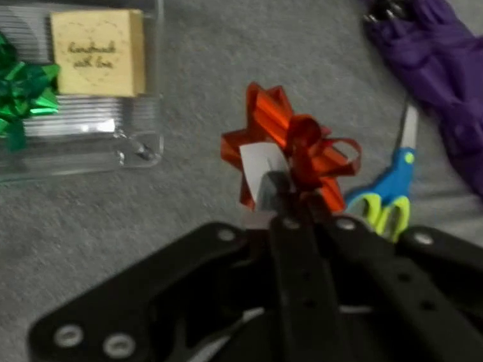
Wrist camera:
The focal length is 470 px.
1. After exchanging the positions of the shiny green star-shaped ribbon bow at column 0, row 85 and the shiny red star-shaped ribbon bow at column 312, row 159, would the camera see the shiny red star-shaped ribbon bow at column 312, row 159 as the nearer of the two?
no
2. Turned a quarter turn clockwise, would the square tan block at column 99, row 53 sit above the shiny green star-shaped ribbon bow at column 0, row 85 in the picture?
no
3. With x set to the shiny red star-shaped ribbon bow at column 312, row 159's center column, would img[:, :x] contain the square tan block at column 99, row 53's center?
yes
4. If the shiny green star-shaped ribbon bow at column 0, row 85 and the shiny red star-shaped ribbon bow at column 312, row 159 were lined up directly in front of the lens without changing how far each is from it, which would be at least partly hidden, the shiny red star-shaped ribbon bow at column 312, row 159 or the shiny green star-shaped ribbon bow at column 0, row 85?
the shiny green star-shaped ribbon bow
